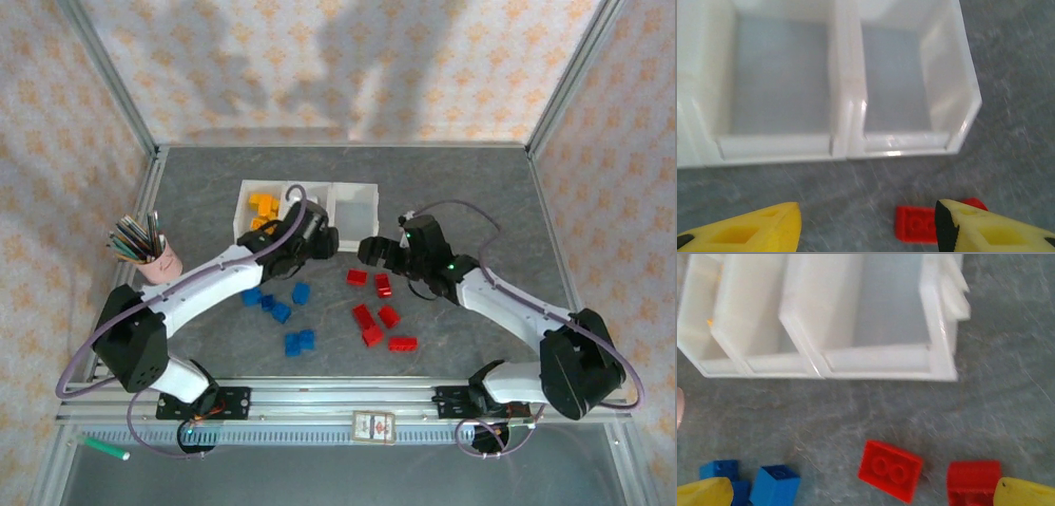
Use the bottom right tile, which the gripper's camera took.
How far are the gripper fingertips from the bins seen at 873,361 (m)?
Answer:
Approximately 0.121 m.
